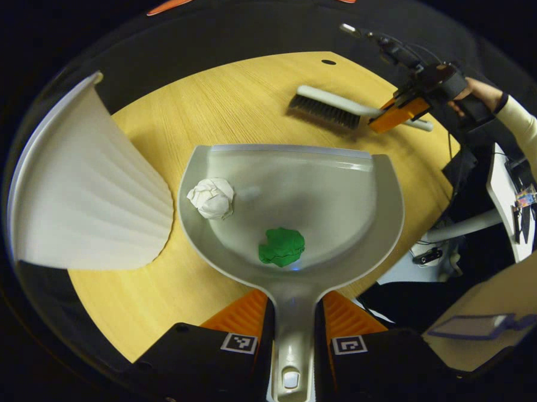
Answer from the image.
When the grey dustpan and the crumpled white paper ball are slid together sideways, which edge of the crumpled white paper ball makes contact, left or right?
Right
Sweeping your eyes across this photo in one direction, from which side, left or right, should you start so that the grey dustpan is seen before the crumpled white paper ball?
Right
